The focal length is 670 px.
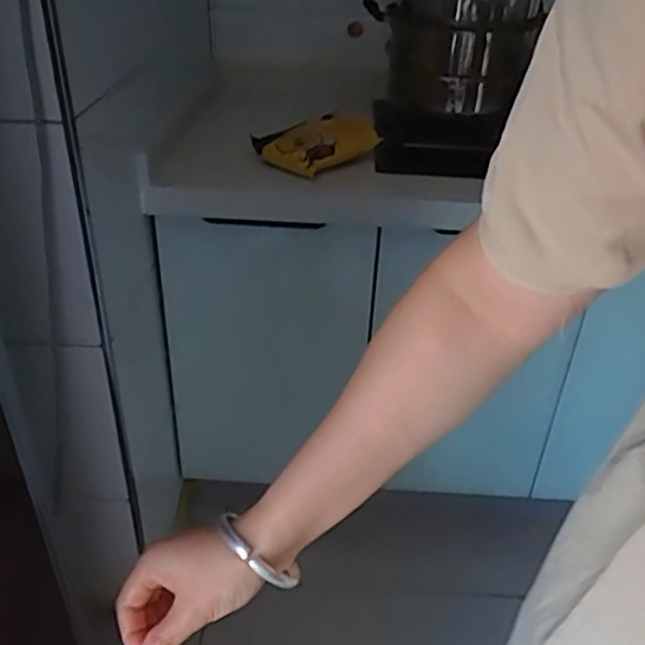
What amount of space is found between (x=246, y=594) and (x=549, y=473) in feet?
3.541

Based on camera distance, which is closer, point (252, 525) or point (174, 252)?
point (252, 525)

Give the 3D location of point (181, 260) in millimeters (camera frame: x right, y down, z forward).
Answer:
(-257, -113, 1212)

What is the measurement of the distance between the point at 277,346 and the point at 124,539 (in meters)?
0.538

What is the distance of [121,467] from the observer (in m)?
1.052

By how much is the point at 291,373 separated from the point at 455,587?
0.564m

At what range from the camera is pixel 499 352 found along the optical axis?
1.334 feet

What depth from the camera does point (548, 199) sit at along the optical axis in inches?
11.98

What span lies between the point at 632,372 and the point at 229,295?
829mm

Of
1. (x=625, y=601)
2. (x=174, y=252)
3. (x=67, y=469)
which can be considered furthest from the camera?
(x=174, y=252)

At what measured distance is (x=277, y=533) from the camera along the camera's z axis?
0.411 metres

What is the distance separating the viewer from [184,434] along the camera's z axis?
1.354 m

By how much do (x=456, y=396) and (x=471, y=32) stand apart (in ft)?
2.886

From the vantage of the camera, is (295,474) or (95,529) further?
(95,529)

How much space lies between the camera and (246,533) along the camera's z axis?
0.418 metres

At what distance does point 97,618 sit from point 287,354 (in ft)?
2.130

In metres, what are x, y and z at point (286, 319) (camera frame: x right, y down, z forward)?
(-0.079, -0.006, 1.454)

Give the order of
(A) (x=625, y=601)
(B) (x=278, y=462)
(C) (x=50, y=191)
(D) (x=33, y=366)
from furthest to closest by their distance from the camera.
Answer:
(B) (x=278, y=462), (D) (x=33, y=366), (C) (x=50, y=191), (A) (x=625, y=601)

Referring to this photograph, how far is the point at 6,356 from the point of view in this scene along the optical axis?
2.920 feet

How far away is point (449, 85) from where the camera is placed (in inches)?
44.66

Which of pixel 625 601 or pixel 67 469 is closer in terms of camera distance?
pixel 625 601

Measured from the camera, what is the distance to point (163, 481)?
1329 millimetres

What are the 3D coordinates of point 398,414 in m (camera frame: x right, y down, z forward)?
(0.047, 0.057, 0.411)
